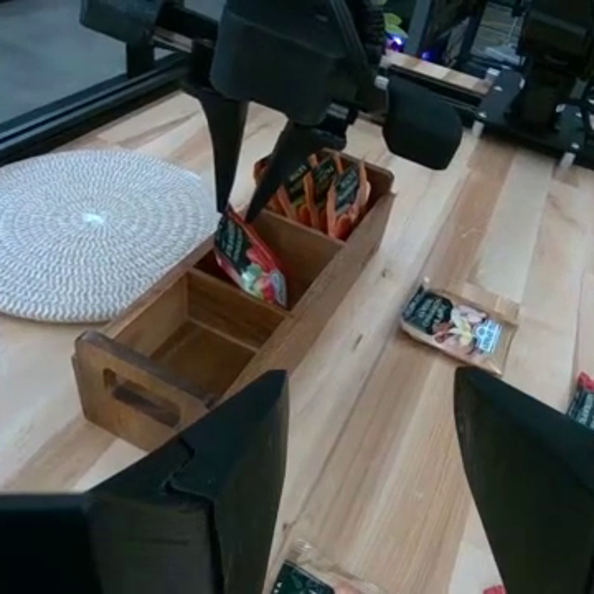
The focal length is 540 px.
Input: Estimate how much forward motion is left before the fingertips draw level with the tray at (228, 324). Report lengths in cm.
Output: I'd say 19.7 cm.
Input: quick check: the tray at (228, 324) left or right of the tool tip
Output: Pretty sure it's left.
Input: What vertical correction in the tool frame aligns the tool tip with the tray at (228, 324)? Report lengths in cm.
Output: Go 6.5 cm down.
